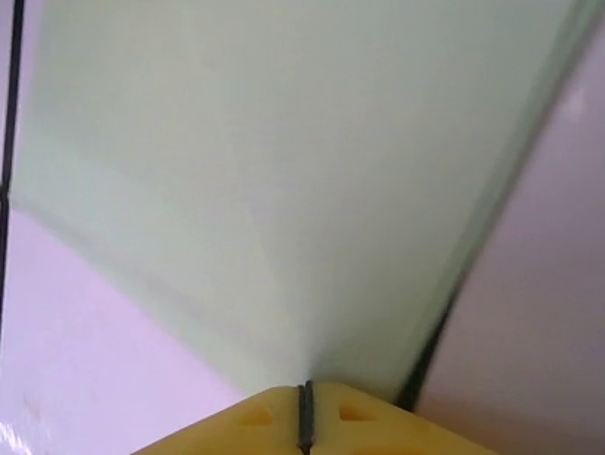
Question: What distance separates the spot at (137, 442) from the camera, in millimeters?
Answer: Close to 124 millimeters.

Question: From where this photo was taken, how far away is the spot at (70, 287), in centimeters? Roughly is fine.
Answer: Roughly 13 centimeters.

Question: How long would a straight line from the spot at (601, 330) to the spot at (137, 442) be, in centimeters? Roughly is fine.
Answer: They're about 9 centimeters apart.

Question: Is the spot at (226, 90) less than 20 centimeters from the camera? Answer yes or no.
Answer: yes

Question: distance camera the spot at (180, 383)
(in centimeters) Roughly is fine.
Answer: Maybe 11 centimeters.

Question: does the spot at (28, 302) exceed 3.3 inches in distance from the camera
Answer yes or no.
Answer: yes

